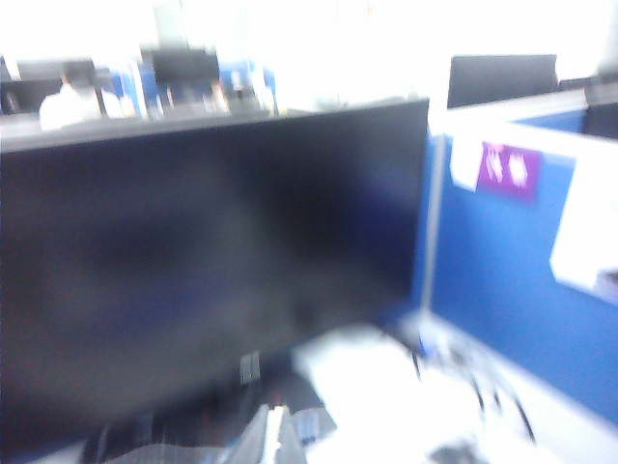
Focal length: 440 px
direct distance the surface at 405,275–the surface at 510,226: 232 mm
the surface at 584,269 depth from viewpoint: 707 mm
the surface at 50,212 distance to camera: 413 mm
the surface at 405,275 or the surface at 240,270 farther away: the surface at 405,275
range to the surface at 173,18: 3703 mm
